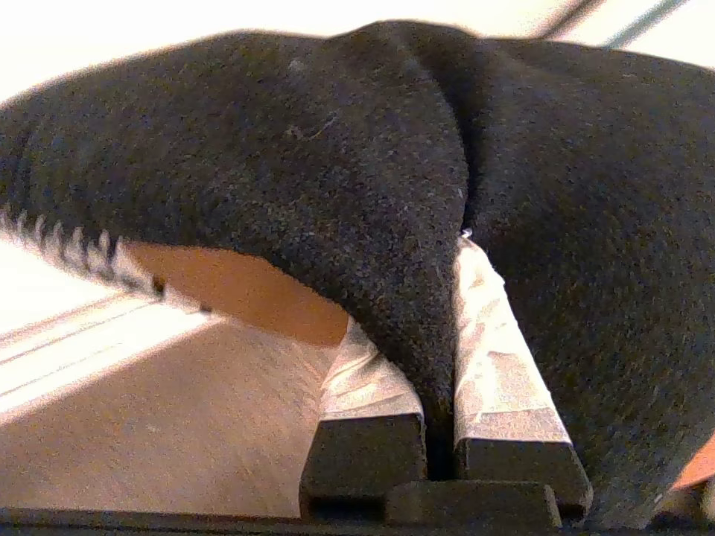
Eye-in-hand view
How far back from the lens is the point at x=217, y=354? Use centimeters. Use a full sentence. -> Measured from the camera, the point at x=217, y=354 is 89.0 cm away.
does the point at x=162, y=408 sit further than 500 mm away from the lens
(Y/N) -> Y
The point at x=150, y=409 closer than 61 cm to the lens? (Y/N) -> N
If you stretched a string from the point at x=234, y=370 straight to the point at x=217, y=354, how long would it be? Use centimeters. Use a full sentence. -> A string stretched from the point at x=234, y=370 to the point at x=217, y=354 would measure 4.2 cm.
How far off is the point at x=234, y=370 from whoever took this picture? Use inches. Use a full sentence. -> From where the picture was taken, the point at x=234, y=370 is about 35.2 in away.
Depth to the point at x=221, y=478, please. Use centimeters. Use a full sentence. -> The point at x=221, y=478 appears at a camera distance of 80.3 cm.
